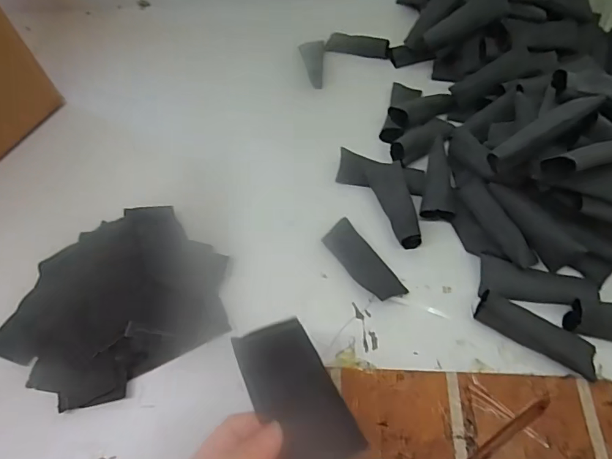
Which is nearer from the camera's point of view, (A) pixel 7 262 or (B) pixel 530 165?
(B) pixel 530 165

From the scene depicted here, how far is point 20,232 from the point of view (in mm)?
505

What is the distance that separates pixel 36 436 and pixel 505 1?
2.305ft

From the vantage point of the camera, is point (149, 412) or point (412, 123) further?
point (412, 123)

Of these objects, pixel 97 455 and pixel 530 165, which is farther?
pixel 530 165

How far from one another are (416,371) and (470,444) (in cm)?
6.8

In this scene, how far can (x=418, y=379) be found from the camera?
37.5 cm

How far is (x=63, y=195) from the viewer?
539mm

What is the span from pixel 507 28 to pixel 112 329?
0.584 metres

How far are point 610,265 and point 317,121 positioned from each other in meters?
0.421

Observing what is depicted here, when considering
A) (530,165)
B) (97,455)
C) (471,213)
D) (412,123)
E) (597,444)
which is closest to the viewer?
(597,444)

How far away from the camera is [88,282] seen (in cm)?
44.4

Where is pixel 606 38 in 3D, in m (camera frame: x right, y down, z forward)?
(0.406, -0.258, 0.577)

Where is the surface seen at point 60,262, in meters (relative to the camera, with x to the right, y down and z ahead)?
(-0.257, 0.035, 0.457)

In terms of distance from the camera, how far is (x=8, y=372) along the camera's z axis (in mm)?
420

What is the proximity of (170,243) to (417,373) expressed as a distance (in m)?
0.282

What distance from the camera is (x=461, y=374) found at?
1.237ft

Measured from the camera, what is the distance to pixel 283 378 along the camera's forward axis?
0.943 ft

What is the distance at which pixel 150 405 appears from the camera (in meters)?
0.395

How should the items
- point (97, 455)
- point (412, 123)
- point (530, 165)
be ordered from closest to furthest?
point (97, 455)
point (530, 165)
point (412, 123)

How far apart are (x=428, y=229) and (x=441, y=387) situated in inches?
6.68

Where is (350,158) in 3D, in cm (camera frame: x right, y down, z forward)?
(5.5, -8.7, 52.3)

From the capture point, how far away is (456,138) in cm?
50.1
